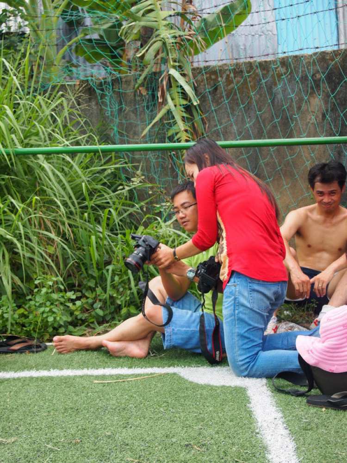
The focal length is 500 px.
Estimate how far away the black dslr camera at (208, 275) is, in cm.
298.4
